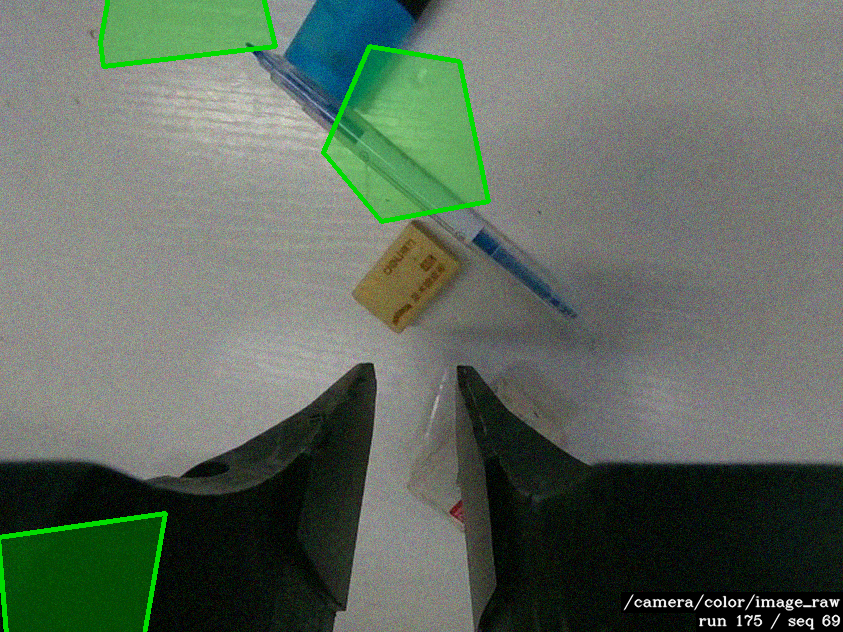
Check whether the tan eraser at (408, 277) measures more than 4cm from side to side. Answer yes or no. no
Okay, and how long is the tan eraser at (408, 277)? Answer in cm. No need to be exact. approximately 3cm
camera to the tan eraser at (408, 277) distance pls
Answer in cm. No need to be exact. approximately 17cm
